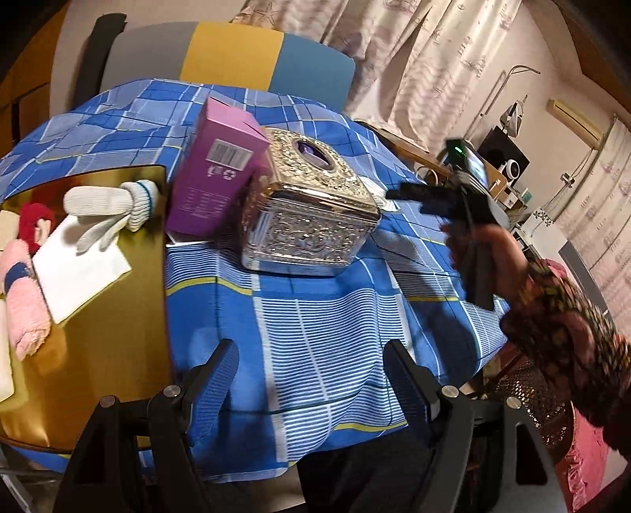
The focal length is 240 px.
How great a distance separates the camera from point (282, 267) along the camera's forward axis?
24.0cm

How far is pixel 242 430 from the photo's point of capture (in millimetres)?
135

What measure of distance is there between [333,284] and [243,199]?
132 mm

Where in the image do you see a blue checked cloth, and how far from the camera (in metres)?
(323, 323), 0.226 metres

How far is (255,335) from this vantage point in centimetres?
18.6

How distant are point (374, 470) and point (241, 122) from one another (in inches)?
14.55

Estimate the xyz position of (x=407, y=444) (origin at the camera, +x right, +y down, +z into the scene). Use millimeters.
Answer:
(115, 198, 217)

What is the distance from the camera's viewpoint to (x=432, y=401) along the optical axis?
0.067 m

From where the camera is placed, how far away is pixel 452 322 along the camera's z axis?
31.1cm

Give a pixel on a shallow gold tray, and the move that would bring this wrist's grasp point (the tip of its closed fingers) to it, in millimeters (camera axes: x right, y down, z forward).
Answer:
[118, 336], offset (-156, 14, 17)

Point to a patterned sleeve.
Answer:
(568, 336)

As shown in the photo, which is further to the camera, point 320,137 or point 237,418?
point 320,137

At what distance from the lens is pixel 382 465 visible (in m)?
0.200

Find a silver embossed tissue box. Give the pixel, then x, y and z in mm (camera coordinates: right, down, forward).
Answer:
(311, 208), at (1, -54, 192)

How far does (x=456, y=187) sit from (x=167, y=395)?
320 millimetres

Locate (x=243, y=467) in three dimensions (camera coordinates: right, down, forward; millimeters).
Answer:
(-47, 135, 127)

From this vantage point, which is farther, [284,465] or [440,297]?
[440,297]

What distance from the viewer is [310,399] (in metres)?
0.162

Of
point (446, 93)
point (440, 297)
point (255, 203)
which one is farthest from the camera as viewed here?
point (446, 93)

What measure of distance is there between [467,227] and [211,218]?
0.288 metres

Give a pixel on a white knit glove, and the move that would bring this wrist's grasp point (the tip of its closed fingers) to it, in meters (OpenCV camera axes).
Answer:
(106, 208), offset (-0.190, -0.097, 0.031)

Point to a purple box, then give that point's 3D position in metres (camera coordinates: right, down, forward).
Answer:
(217, 177), at (-0.079, -0.083, 0.184)

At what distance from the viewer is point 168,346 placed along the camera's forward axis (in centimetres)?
12.2
